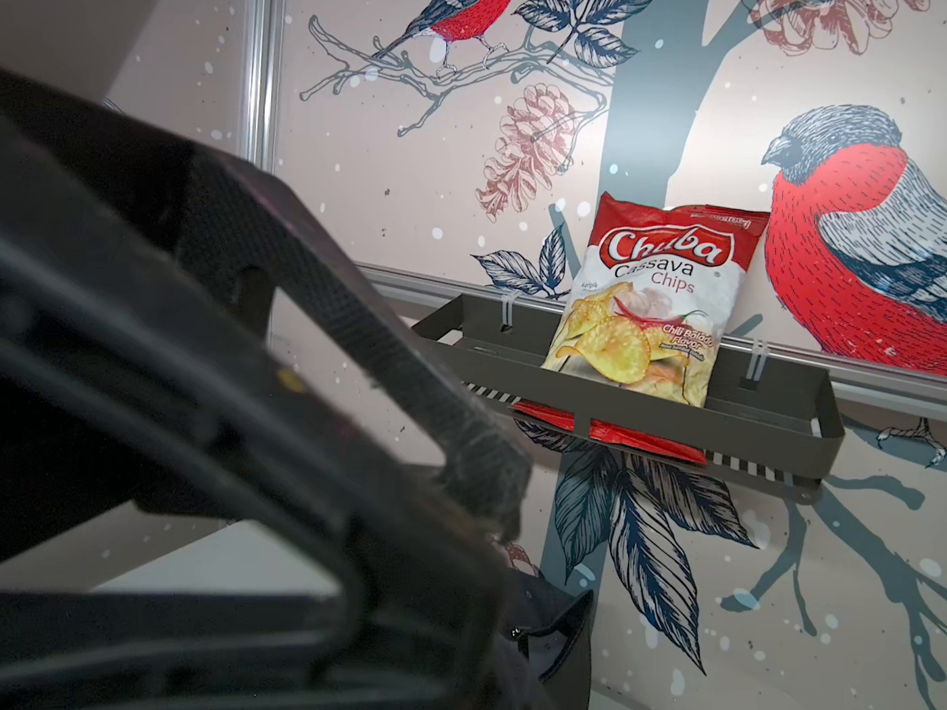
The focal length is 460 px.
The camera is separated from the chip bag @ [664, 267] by 17.9 in.
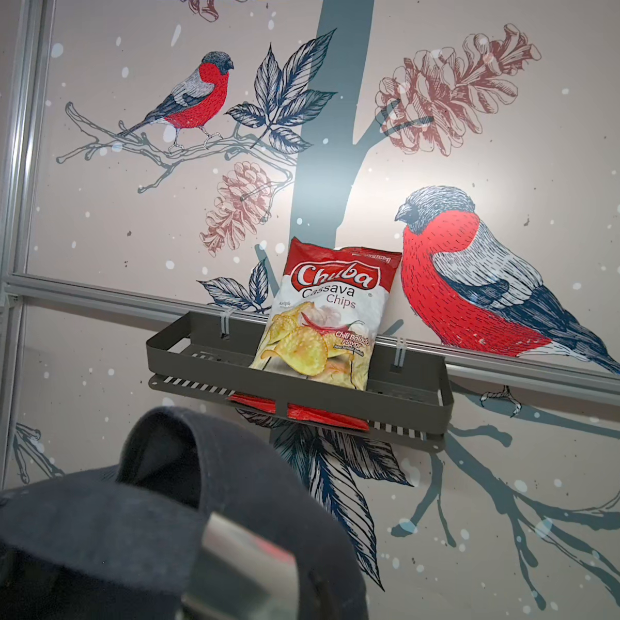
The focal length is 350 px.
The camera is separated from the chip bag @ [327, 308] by 19.0 in.
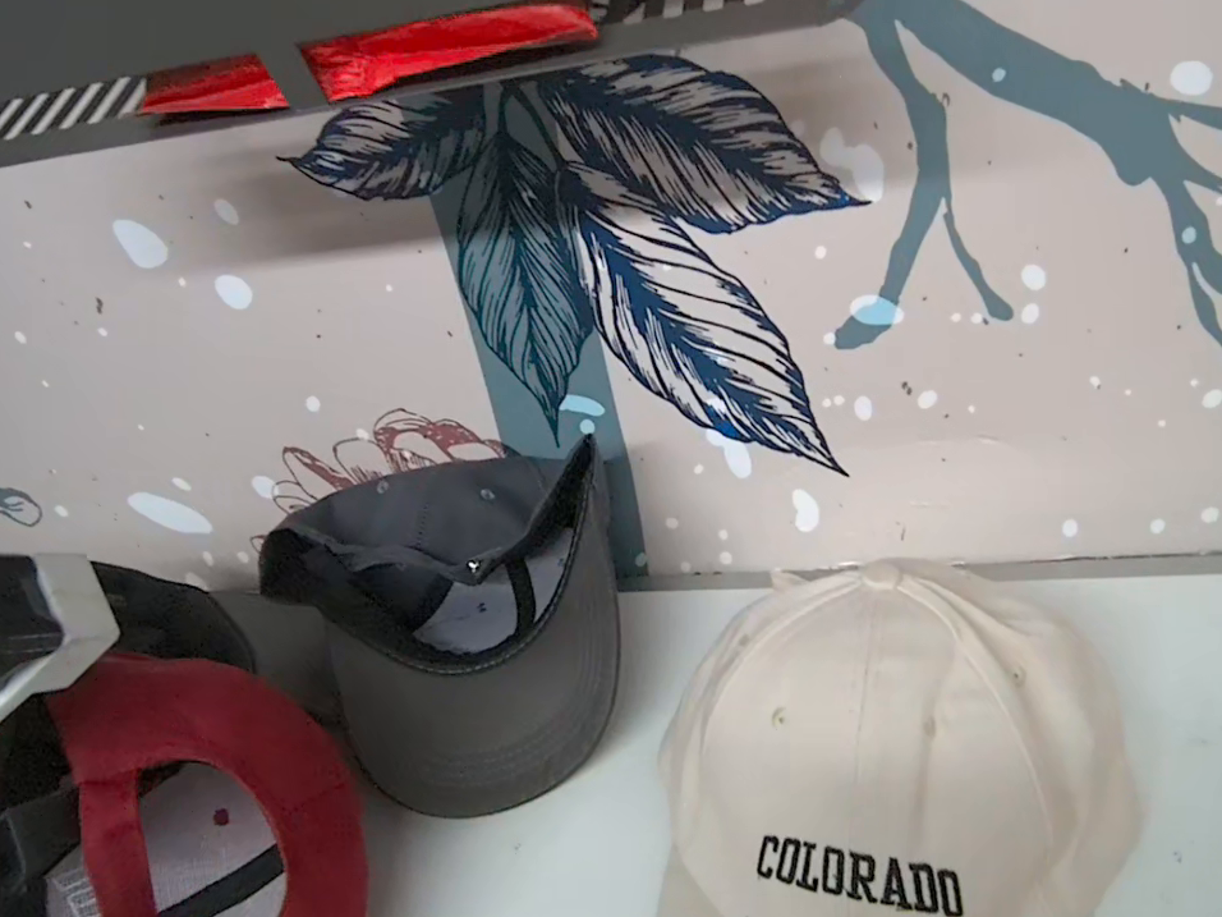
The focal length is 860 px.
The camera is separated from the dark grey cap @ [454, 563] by 21.1 in.
